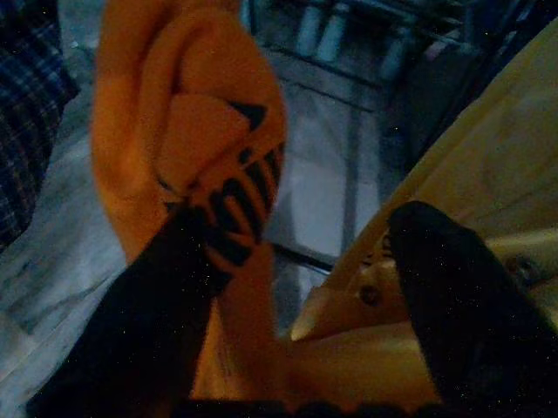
Find the depth of the point at (248, 76). Answer in mm. No need to be exact. 83
If I'm looking through this camera, how far away is the point at (348, 207) (mm)? No need to be exact. 900
How far does the camera sit from the point at (472, 251) (mm)? No need to be exact. 71
camera to the point at (139, 318) distance pls
Answer in mm. No need to be exact. 61
Would you say the point at (58, 193) or the point at (77, 310) is farther from the camera? point at (58, 193)
Say the depth of the point at (249, 155). Answer in mm. No need to be exact. 82
How far apart are the point at (58, 193) and the point at (348, 207) in real space, point to point (mm)? No need to be exact. 681
